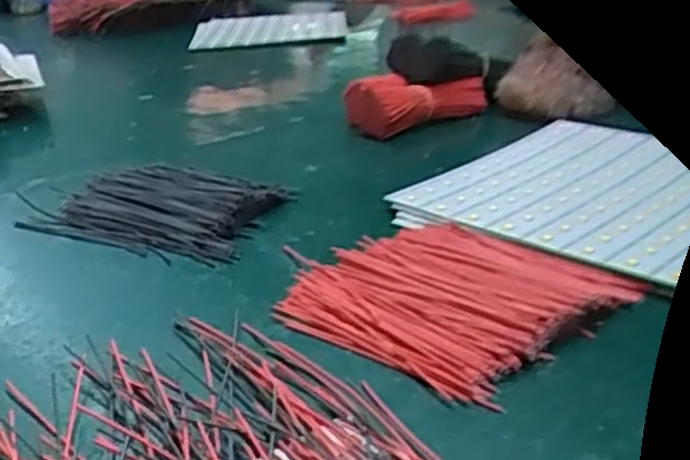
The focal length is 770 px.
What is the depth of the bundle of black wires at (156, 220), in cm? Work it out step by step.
Edge pixels: (17, 193), (257, 227)
True span ≈ 16.4 cm
Span in pixels = √((257 - 17)² + (227 - 193)²) = 242 px
Depth = focal length · true span / span in pixels = 770 · 16.4 / 242 = 52.2 cm
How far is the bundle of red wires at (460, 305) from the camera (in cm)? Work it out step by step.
Edge pixels: (276, 317), (646, 286)
True span ≈ 18.6 cm
Span in pixels = √((646 - 276)² + (317 - 286)²) = 371 px
Depth = focal length · true span / span in pixels = 770 · 18.6 / 371 = 38.6 cm
